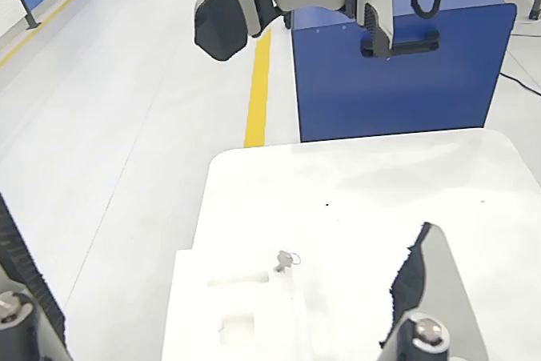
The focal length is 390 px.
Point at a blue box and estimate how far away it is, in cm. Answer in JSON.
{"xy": [347, 94], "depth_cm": 82.0}
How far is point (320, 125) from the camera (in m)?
0.884
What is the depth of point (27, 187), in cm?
199.1
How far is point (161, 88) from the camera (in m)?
2.426
